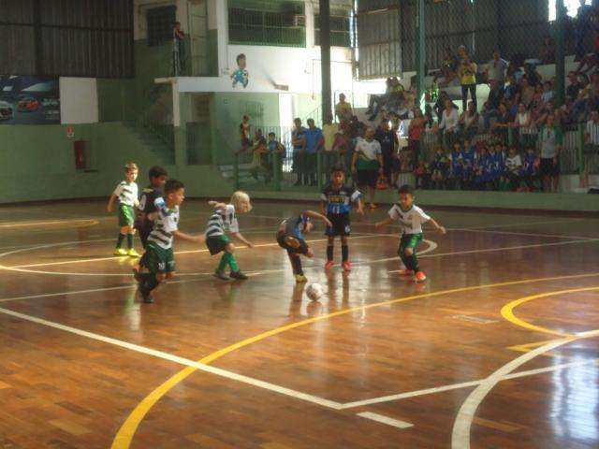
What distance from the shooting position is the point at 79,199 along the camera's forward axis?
39875mm

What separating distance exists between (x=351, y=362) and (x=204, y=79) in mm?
29397

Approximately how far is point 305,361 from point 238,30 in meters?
30.4

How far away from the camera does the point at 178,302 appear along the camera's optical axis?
13438mm

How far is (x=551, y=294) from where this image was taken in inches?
518

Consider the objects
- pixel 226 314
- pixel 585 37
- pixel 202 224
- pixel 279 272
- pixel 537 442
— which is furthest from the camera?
pixel 585 37

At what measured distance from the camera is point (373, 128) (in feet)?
99.6

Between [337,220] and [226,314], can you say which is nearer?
[226,314]

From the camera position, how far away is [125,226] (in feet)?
62.3

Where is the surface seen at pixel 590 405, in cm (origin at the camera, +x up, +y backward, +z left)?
(-134, -775, -216)

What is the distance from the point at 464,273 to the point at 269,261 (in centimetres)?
364

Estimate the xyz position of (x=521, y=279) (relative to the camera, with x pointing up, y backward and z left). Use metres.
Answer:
(-0.77, -14.60, -3.11)

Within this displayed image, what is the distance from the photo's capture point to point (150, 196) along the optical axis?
51.5 feet

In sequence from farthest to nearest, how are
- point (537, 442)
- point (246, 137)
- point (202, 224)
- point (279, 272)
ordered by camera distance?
1. point (246, 137)
2. point (202, 224)
3. point (279, 272)
4. point (537, 442)

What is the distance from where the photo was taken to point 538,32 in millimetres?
33312

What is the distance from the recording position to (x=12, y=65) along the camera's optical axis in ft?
124

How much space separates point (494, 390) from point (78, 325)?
5443 mm

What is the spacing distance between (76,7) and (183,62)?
500 centimetres

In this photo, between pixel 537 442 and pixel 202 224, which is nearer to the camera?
pixel 537 442

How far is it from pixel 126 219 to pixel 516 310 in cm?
903

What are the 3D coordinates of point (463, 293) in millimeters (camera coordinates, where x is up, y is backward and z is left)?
(-889, -13500, -2123)

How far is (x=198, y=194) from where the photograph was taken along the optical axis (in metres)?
37.9
